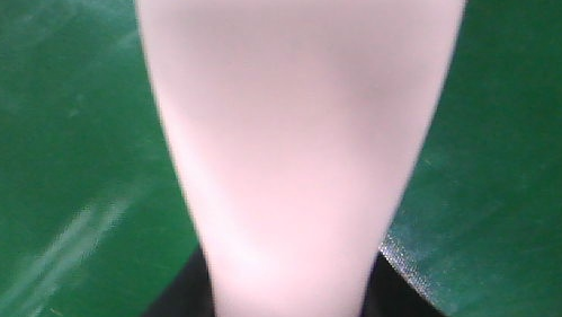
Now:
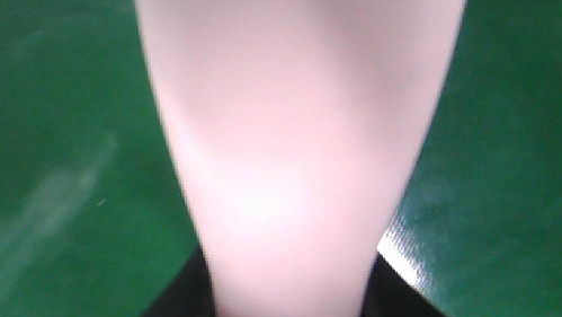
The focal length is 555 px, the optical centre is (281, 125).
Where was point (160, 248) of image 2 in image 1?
hidden
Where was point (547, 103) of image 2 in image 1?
[518, 86]
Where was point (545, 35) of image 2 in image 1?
[512, 34]
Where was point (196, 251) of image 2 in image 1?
on the gripper
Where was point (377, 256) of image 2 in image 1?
on the gripper
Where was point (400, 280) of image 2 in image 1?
on the gripper
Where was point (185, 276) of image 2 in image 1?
on the gripper
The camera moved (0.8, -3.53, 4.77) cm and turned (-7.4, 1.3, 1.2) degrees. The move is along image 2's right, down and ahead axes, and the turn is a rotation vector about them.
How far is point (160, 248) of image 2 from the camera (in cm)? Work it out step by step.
In image 1: hidden, so can't triangulate
Estimated depth ≈ 17.5 cm
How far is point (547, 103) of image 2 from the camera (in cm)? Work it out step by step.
In image 1: (518, 86)
Lens distortion: small
With the camera's turn undone = (518, 86) rotated by (7.4, -1.3, -1.2) degrees = (506, 9)
Shift in y = 9 - 103 = -94 px
Pixels from centre = 9 - 125 = -116 px
Depth = (focal length × move down - pixels from centre × move ahead) / shift = (555 × (-3.53) - (-116) × 4.77) / (-94) = (-1959.15 - (-553.32)) / (-94) = -1405.83 / (-94) = 15.0 cm
